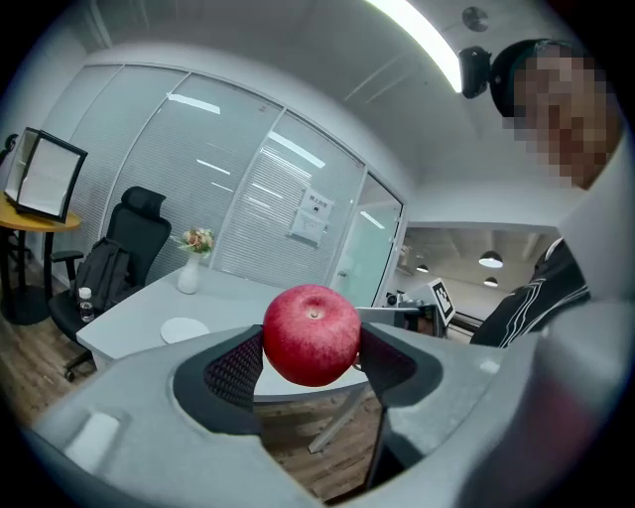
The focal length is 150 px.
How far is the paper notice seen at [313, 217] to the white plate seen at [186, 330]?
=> 4.3ft.
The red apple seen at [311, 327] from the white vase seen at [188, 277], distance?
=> 2.5ft.
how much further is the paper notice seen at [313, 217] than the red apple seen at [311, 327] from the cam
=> 4.5ft.
